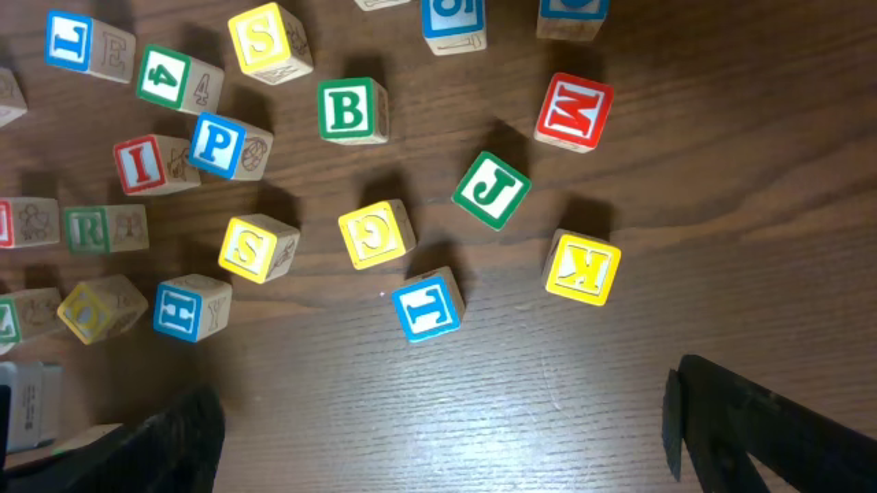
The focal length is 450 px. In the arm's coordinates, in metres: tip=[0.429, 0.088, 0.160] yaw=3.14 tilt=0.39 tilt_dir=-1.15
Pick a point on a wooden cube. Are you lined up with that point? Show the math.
Wooden cube: pixel (269, 39)
Where the gripper would land: (483, 284)
Error right in the picture ≈ -0.111 m
Error up in the picture ≈ 0.133 m
Picture right, in the arm's axes = (cos(yaw), sin(yaw)) = (cos(3.14), sin(3.14)) = (-1.000, 0.002)
Picture up, in the arm's axes = (-sin(yaw), cos(yaw)) = (-0.002, -1.000)
Move = error right · picture right + error up · picture up = -0.111 · (-1.000, 0.002) + 0.133 · (-0.002, -1.000) = (0.111, -0.133) m
New position = tip + move = (0.429, 0.088) + (0.111, -0.133) = (0.540, -0.045) m
Distance to move = √(0.111² + (-0.133)²) = 0.173 m
Lined up (within 0.02 m)? 0.173 ≥ 0.02, so no
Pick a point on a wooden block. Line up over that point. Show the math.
Wooden block: pixel (583, 262)
Where the gripper would land: (483, 284)
Error right in the picture ≈ 0.051 m
Error up in the picture ≈ 0.017 m
Picture right, in the arm's axes = (cos(yaw), sin(yaw)) = (cos(3.14), sin(3.14)) = (-1.000, 0.002)
Picture up, in the arm's axes = (-sin(yaw), cos(yaw)) = (-0.002, -1.000)
Move = error right · picture right + error up · picture up = 0.051 · (-1.000, 0.002) + 0.017 · (-0.002, -1.000) = (-0.051, -0.017) m
New position = tip + move = (0.429, 0.088) + (-0.051, -0.017) = (0.378, 0.071) m
Distance to move = √((-0.051)² + (-0.017)²) = 0.054 m
Already lined up (within 0.02 m)? 0.054 ≥ 0.02, so no
